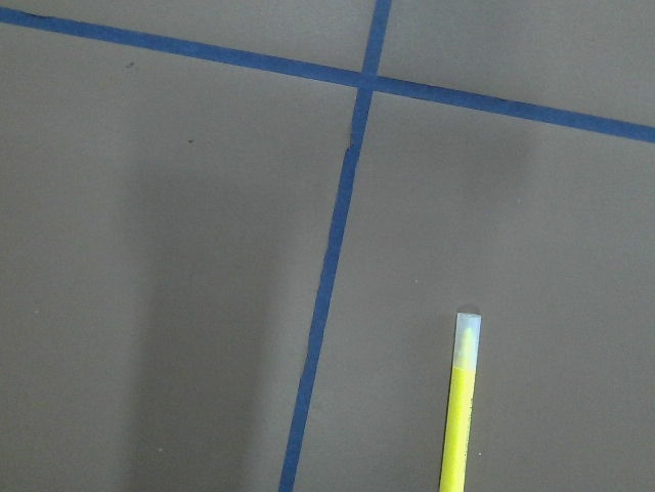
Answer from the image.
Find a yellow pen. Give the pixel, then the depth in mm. (461, 410), 327 mm
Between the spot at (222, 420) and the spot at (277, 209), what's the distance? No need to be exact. 154 mm
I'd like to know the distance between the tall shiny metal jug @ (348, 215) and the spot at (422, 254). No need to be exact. Can't see any tall shiny metal jug
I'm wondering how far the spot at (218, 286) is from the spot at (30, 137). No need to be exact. 164 mm
